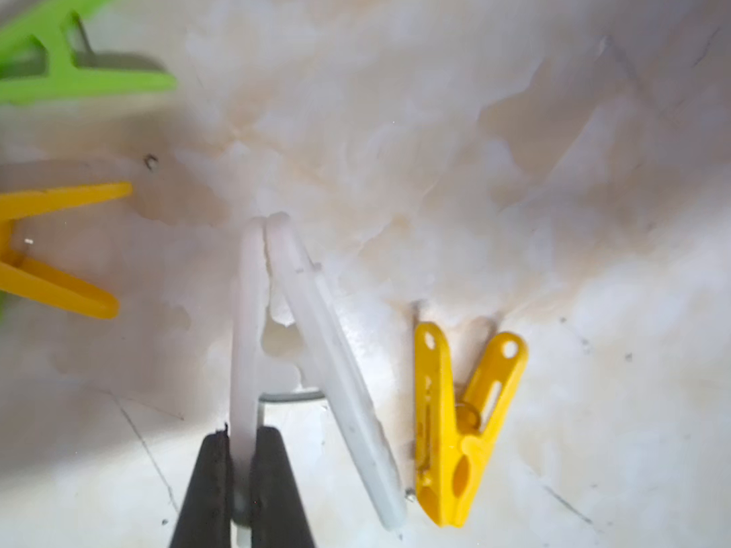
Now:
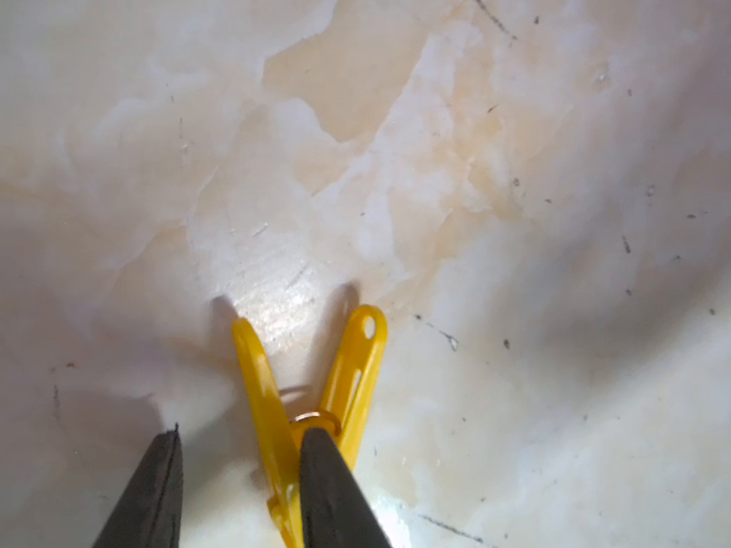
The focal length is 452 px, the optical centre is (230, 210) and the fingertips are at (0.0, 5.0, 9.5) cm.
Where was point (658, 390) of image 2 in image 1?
out of view
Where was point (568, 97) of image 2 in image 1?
[699, 164]
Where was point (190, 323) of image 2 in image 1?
[403, 290]
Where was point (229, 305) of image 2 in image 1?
[431, 283]
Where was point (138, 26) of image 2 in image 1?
[403, 75]
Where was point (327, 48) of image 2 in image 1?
[524, 104]
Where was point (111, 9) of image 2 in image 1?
[389, 61]
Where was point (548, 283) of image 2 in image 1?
[668, 313]
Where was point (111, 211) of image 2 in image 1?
[365, 200]
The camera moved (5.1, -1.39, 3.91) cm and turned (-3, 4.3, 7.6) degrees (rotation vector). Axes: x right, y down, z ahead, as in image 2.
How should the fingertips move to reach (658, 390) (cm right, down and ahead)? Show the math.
Match in image 1: out of view, so can't triangulate
Depth by eye ~ 15.0 cm
Right of the camera ~ 14.3 cm
Down from the camera ~ 5.7 cm
From the fingertips = (right, down, depth) - fingertips = (14.3, 5.7, 15.0) - (0.0, 5.0, 9.5) = (14.3, 0.7, 5.5) cm
If I closed now, would that point be between the fingertips? no
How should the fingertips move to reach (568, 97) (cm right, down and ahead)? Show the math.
Match in image 1: (699, 164)
Lens distortion: small
Corrected for the turn = (699, 164) rotated by (3, -4.3, -7.6) degrees = (627, 88)
Parallax in x = 627 - 568 = 59 px
Pixels from centre = 627 - 230 = 397 px
Depth = (focal length * move right - pixels from centre * move ahead) / parallax = (452 * 5.1 - 397 * 3.91) / 59 = (2305.2 - 1552.27) / 59 = 752.93 / 59 = 12.8 cm
Right of the camera ~ 9.6 cm
Down from the camera ~ -3.0 cm
From the fingertips = (right, down, depth) - fingertips = (9.6, -3.0, 12.8) - (0.0, 5.0, 9.5) = (9.6, -8.0, 3.3) cm
If I closed now, would that point be between the fingertips? no
